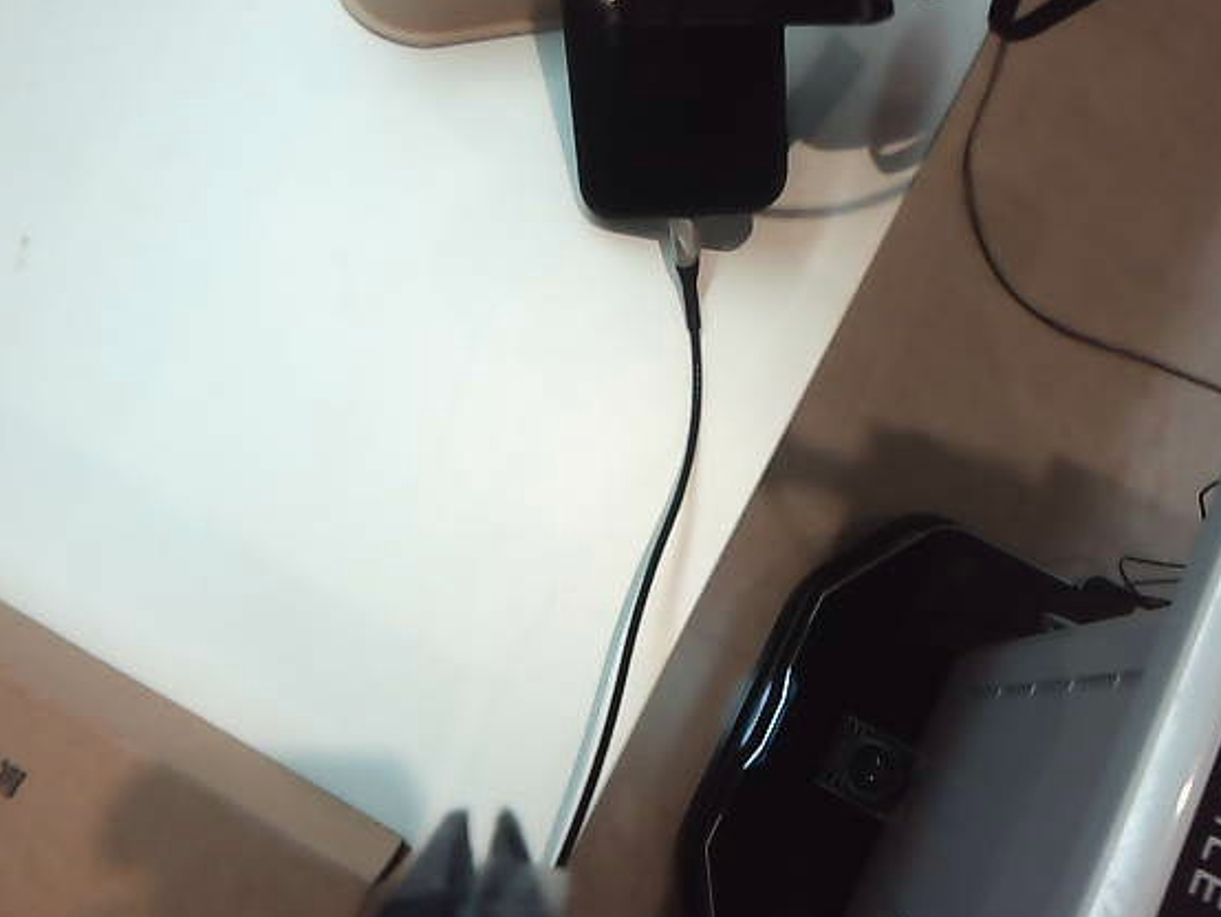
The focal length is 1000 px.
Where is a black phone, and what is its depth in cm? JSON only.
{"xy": [675, 71], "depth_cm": 37.3}
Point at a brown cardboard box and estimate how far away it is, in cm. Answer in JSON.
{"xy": [42, 799], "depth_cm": 29.1}
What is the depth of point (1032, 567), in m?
1.001
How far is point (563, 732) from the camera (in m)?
0.365
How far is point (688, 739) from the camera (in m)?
1.082
